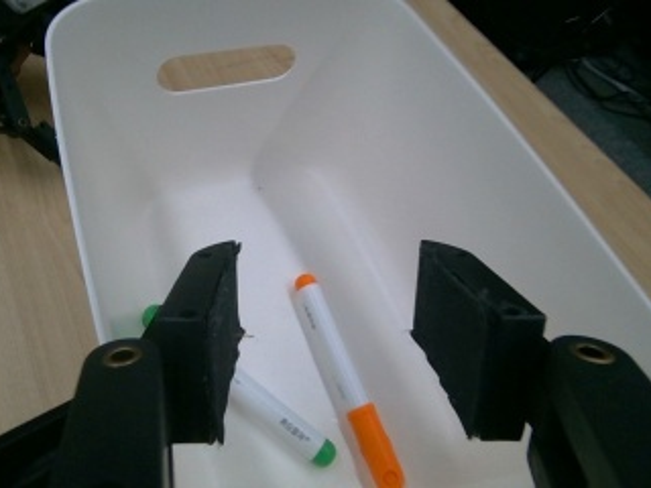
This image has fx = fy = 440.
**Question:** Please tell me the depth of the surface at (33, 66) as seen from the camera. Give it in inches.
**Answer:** Approximately 13 inches.

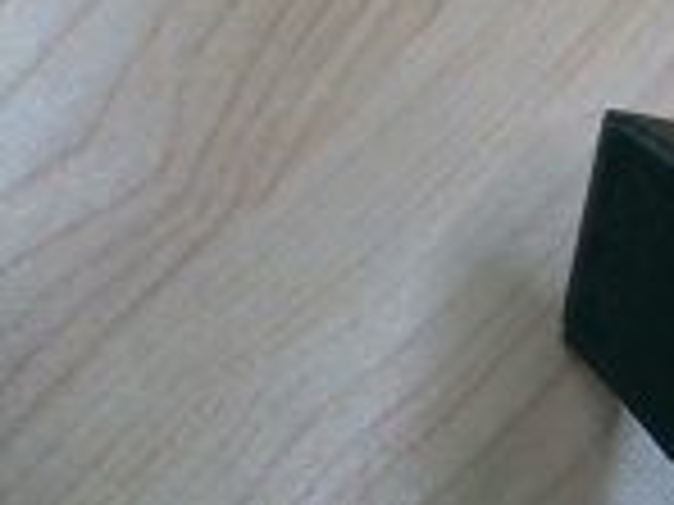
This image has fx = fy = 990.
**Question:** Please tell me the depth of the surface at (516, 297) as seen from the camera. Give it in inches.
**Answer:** Approximately 4 inches.

